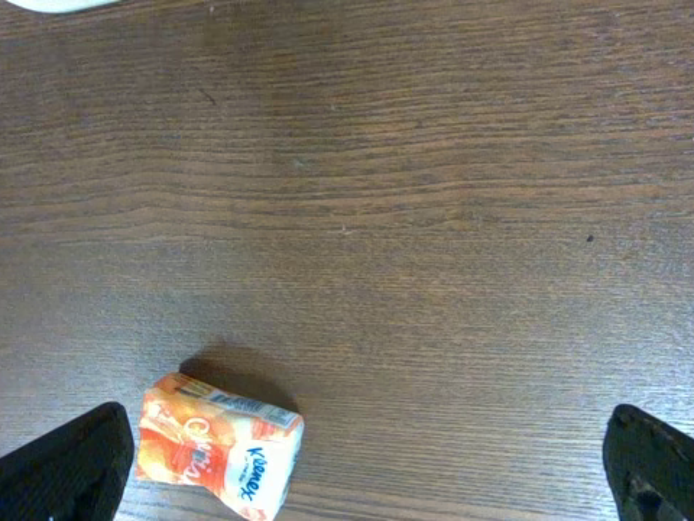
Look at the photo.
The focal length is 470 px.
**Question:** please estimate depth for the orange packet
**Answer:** 8.5 in

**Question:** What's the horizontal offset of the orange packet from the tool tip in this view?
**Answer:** 2.6 in left

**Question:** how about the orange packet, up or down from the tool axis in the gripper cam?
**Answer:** down

